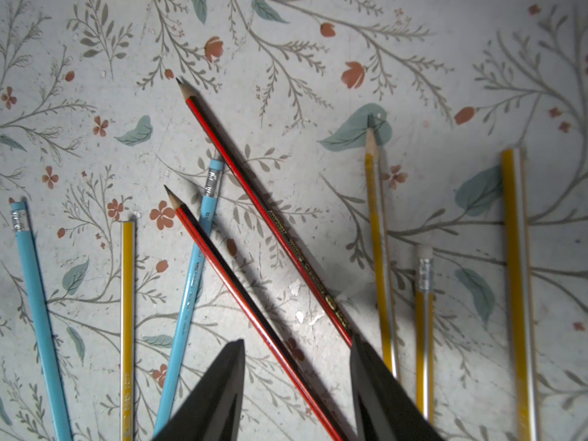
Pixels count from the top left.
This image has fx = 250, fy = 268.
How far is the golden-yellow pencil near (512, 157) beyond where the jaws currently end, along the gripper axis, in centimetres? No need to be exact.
4 centimetres.
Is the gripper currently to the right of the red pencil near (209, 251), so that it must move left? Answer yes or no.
Yes.
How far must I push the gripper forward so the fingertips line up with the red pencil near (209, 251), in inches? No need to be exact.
2 inches.
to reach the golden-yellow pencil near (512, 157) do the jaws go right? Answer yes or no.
Yes.
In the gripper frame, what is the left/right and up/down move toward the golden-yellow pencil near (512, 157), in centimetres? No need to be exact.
Right by 9 centimetres / up by 6 centimetres.
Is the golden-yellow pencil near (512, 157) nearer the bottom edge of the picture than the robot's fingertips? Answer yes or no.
No.
